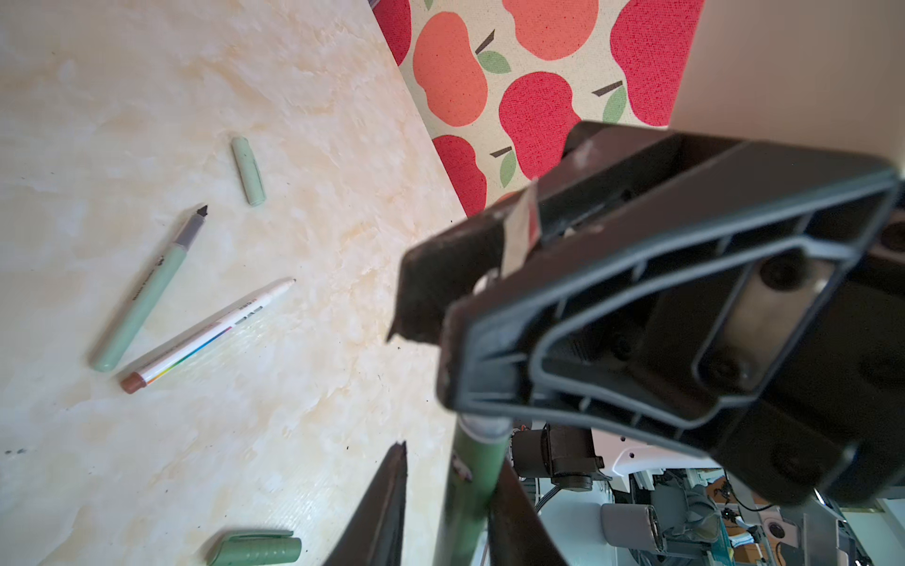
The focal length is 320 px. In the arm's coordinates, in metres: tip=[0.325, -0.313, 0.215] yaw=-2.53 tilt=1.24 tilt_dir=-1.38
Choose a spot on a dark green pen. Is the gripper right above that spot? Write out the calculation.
Dark green pen: at (468, 489)
Spot straight below the gripper: (443, 459)
Offset right in the image ≈ -0.014 m (as if seen from straight overhead; perspective puts the point's pixel right of the landing spot)
Offset up in the image ≈ -0.007 m
Image right, in the arm's axes = (cos(yaw), sin(yaw)) = (cos(-2.53), sin(-2.53)) = (-0.819, -0.574)
Image up, in the arm's axes = (-sin(yaw), cos(yaw)) = (0.574, -0.819)
Move = offset right × image right + offset up × image up = -0.014 × (-0.819, -0.574) + (-0.007) × (0.574, -0.819) = (0.007, 0.014) m
New position = tip + move = (0.325, -0.313) + (0.007, 0.014) = (0.332, -0.299) m
Distance to move = √(0.007² + 0.014²) = 0.016 m
Lined up (within 0.02 m)? 0.016 < 0.02, so yes
